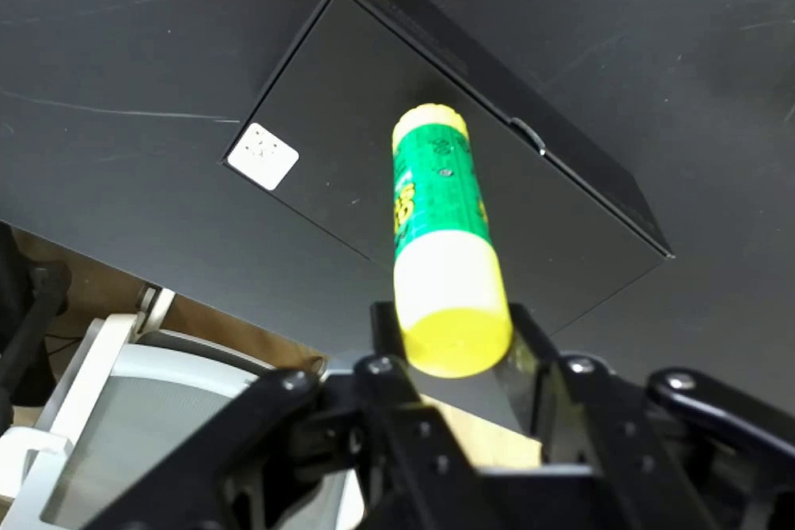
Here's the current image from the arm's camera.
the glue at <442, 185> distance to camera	18.6 cm
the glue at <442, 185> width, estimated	2.9 cm
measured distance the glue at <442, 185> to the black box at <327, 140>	8.7 cm
